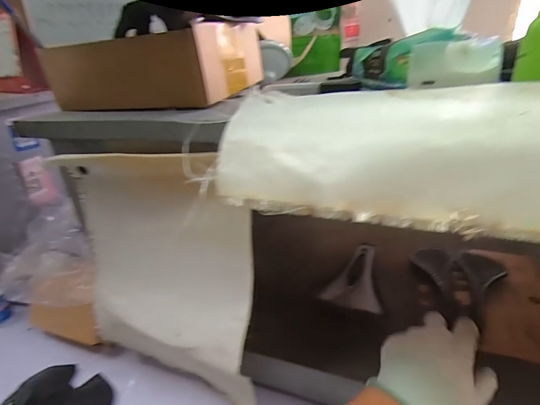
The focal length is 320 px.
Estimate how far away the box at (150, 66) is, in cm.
43.4
